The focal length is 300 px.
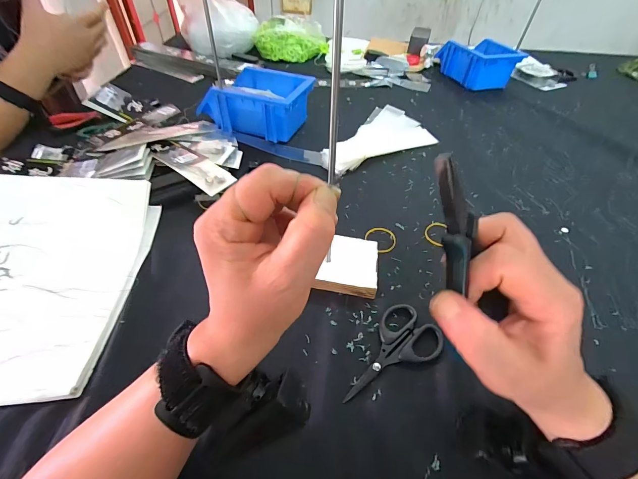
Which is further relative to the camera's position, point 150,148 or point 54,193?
point 150,148

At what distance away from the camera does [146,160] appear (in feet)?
1.42

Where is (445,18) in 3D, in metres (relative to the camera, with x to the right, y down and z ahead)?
(0.682, -1.192, 1.616)

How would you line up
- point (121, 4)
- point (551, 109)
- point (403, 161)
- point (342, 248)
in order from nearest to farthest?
point (342, 248) → point (403, 161) → point (551, 109) → point (121, 4)

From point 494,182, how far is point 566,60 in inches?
27.93

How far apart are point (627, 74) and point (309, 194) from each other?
119.1 centimetres

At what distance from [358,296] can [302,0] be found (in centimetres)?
178.1

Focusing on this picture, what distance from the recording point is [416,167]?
0.50 meters

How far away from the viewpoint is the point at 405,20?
1.61 metres

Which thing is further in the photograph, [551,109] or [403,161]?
[551,109]

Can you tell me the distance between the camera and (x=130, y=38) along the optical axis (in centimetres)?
177.7

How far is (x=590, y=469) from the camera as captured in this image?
0.542 ft

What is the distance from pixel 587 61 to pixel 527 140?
54.9 centimetres

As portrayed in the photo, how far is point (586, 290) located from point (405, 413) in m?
0.26

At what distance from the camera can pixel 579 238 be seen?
0.40 metres

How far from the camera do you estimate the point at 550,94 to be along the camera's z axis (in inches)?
29.25

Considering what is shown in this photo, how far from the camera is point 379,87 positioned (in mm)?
742

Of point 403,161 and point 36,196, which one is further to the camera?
point 403,161

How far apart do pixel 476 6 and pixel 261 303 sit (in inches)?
81.94

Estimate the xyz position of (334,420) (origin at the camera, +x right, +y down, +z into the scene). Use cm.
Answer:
(1.3, 14.8, 24.5)

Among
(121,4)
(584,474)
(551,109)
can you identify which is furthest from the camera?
(121,4)

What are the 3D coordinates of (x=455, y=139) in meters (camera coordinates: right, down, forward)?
(0.261, -0.191, 0.573)

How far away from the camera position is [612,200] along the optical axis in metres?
0.47
